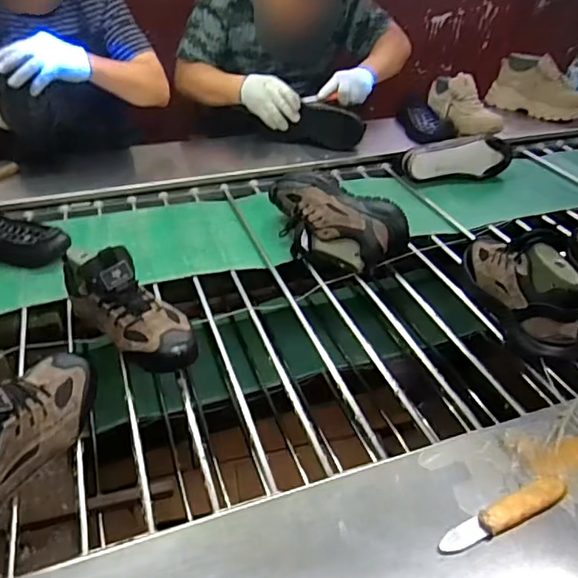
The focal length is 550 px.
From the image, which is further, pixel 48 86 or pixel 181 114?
pixel 181 114

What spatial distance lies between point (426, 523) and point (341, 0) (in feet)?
4.747

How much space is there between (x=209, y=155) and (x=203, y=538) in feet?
3.827

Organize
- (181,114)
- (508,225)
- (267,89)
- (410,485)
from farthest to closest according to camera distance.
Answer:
1. (181,114)
2. (267,89)
3. (508,225)
4. (410,485)

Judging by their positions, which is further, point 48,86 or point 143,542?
point 48,86

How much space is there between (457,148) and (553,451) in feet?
2.598

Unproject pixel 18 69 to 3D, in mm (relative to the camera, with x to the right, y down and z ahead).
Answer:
(-527, -427, 1065)

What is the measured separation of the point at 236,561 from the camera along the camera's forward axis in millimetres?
525

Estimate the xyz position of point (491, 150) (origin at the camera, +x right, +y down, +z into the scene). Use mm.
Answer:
(468, -320, 1261)

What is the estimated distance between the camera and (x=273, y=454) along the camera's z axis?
109.8 cm

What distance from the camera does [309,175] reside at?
1.088 m

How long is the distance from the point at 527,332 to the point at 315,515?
42.1cm

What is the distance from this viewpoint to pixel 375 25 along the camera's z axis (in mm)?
1531

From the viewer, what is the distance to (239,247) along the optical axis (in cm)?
106.0

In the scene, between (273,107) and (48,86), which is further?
(273,107)

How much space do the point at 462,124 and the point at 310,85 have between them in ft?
1.423

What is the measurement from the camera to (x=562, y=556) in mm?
531

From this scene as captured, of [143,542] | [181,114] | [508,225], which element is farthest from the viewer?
[181,114]

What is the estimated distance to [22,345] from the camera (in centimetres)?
80.4

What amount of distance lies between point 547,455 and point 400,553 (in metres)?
0.218

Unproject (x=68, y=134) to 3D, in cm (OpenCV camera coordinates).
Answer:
(-50.8, -35.7, 125.8)

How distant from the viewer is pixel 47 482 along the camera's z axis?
2.897ft

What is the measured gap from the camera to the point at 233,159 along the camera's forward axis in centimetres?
146.3
